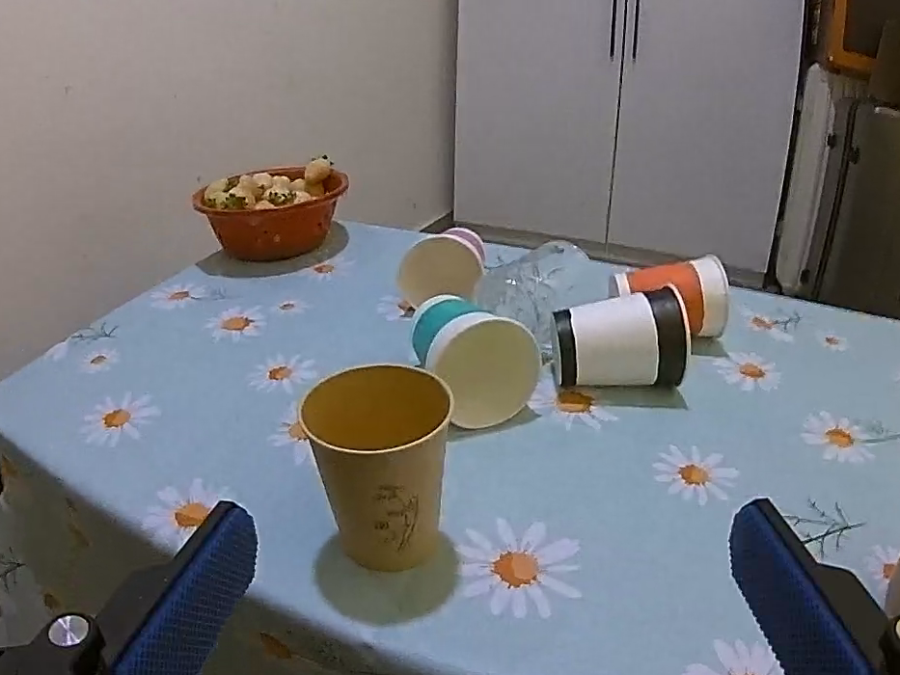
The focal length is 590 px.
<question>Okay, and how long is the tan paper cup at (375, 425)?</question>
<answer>10.1 centimeters</answer>
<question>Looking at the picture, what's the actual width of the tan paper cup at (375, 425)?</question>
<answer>5.5 centimeters</answer>
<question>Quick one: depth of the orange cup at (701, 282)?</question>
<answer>46.3 centimeters</answer>
